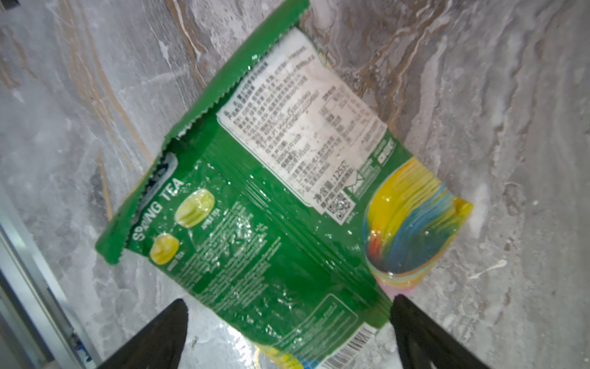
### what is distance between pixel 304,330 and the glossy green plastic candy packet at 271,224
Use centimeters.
5.2

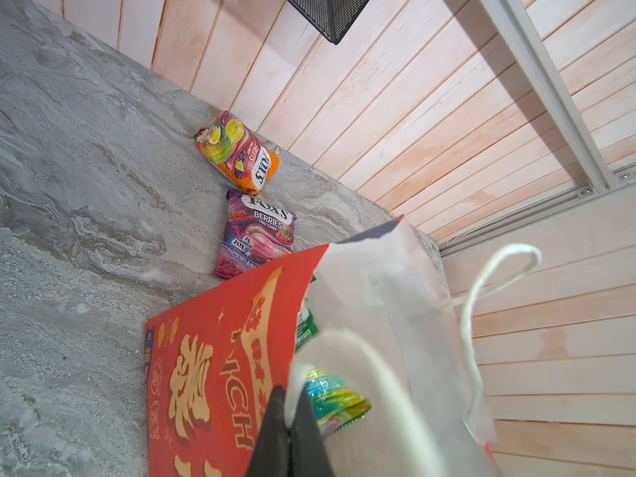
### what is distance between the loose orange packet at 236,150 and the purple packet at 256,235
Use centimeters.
13.6

